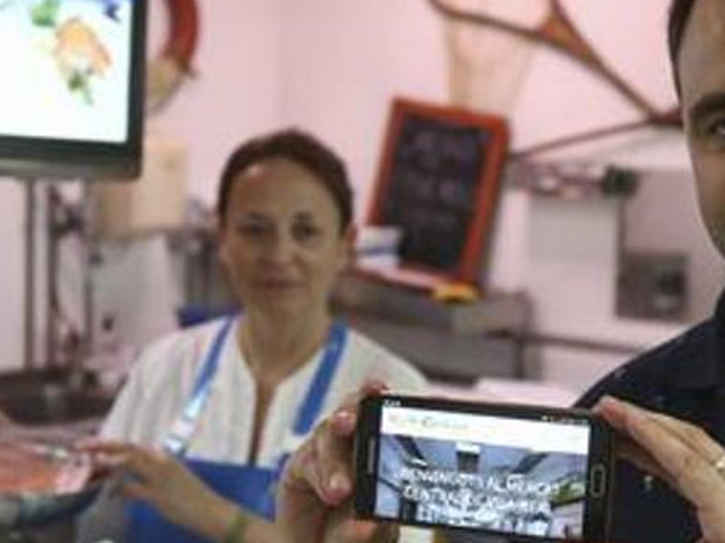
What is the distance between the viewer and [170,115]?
3.91m

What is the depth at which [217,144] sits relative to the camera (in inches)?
160

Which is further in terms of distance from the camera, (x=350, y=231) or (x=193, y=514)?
(x=350, y=231)

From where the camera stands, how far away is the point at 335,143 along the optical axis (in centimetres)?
409

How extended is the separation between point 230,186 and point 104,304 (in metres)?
1.99

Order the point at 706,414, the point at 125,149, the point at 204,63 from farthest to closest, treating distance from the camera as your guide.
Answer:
the point at 204,63 > the point at 125,149 > the point at 706,414

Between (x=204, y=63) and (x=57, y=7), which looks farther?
(x=204, y=63)

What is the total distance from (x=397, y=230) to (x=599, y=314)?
0.70 m

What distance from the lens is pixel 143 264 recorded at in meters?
3.87

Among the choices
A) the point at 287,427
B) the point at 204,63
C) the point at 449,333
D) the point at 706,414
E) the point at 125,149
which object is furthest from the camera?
the point at 204,63

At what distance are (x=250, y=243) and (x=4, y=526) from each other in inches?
23.3

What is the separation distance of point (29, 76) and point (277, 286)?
631 mm

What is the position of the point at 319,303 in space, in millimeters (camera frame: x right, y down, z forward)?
(-64, 48, 1854)

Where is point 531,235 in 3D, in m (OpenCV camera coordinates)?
(0.49, -0.10, 3.52)

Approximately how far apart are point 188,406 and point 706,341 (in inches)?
37.0

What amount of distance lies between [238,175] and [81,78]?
594 mm

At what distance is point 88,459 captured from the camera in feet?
5.14

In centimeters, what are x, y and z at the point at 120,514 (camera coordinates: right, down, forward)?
(-36, 36, 185)

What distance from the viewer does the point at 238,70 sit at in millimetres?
4113

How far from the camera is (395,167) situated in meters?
3.77

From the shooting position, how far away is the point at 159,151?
139 inches

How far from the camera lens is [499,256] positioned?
3616mm

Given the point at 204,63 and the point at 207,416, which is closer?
the point at 207,416
